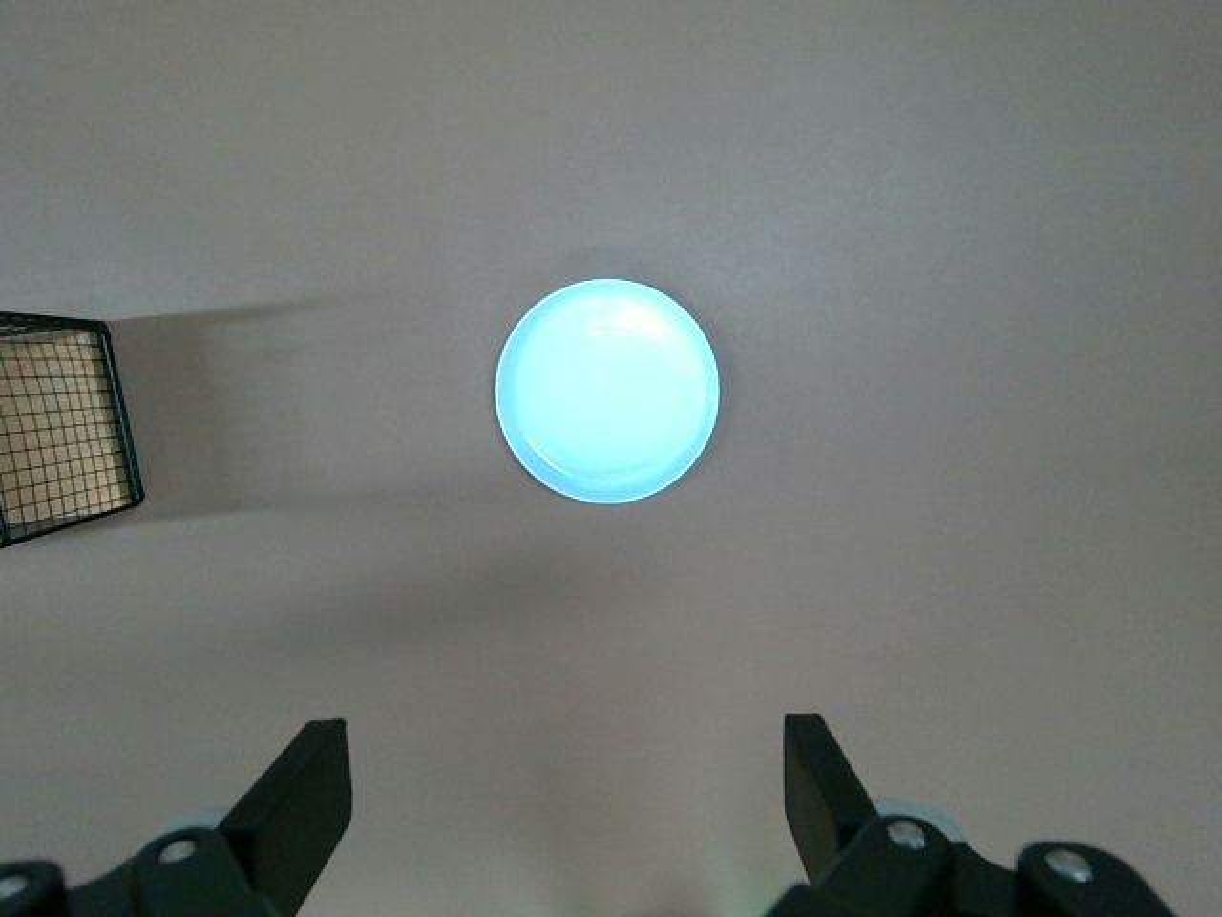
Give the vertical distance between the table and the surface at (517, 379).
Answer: 0.000 m
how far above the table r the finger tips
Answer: 0.473 m
